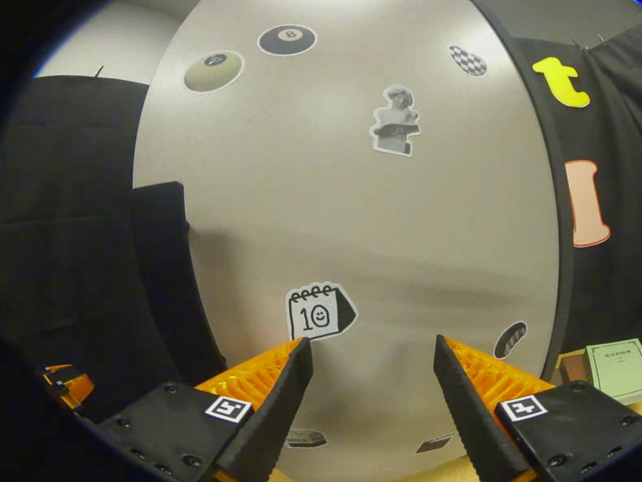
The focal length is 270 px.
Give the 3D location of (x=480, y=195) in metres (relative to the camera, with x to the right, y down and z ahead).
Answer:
(0.127, -0.041, 0.177)

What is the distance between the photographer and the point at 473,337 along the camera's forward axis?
0.607 feet

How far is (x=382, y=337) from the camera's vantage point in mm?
174

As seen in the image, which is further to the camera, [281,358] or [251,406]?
[281,358]

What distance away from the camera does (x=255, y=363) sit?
117 mm

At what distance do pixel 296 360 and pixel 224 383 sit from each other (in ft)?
0.14

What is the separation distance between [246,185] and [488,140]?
0.647 ft

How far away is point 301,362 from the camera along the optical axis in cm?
13.3

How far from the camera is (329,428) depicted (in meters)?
0.17

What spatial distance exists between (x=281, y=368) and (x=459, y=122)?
0.23 m

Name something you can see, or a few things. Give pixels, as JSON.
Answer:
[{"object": "cabinet door", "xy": [346, 203]}, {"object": "booklet", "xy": [619, 369]}, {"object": "dark door handle", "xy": [163, 276]}]

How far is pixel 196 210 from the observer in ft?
0.51

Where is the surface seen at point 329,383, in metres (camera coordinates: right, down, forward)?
(0.001, 0.121, 0.169)

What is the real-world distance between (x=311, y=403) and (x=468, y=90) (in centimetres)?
33.0

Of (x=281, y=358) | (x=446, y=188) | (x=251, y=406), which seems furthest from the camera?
(x=446, y=188)

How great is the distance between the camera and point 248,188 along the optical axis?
0.525 feet

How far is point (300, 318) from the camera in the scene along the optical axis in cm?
16.6

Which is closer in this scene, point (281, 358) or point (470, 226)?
point (281, 358)
